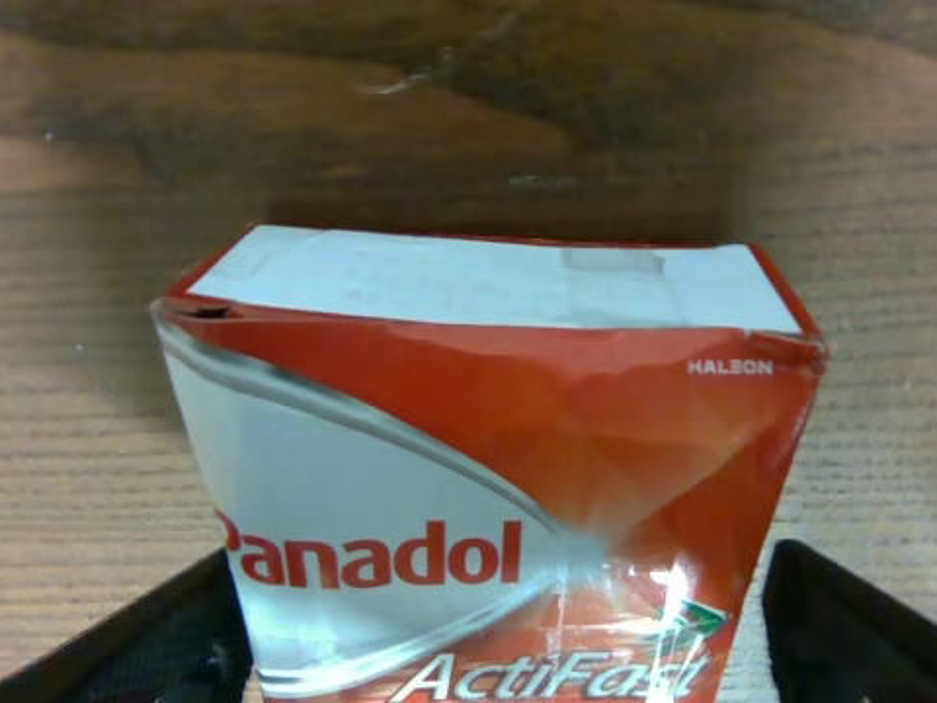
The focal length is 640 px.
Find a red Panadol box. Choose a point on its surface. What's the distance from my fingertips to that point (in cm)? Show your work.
Where the fingertips would meet: at (492, 576), depth ≈ 9.5 cm
Red Panadol box: at (494, 450), depth ≈ 6.6 cm
Ahead = object depth − fingertip depth = 6.6 − 9.5 = -2.9 cm
Right of the fingertips ≈ 0.1 cm
Down from the fingertips ≈ -2.4 cm
Straight-line distance = √(ahead² + right² + down²) = √((-2.9)² + 0.1² + (-2.4)²) = 3.8 cm
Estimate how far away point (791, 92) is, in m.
0.086
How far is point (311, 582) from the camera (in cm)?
7.1
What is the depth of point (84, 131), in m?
0.087
